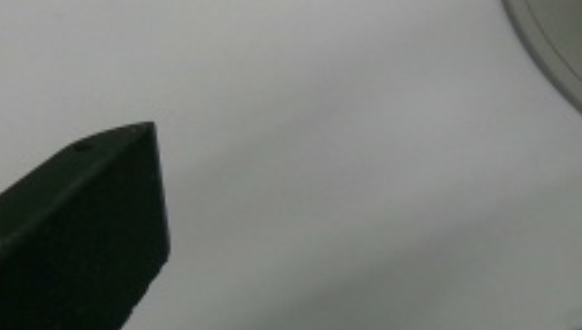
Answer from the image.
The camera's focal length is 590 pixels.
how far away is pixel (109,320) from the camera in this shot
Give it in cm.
Roughly 8.1 centimeters.

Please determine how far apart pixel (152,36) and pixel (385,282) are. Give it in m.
Roughly 0.101 meters.

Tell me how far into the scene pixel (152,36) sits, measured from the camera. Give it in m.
Estimated at 0.185 meters.

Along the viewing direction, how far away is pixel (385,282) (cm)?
15.8 centimeters or so.

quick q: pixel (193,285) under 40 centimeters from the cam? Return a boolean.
true

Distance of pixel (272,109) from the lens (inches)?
6.9 inches from the camera.

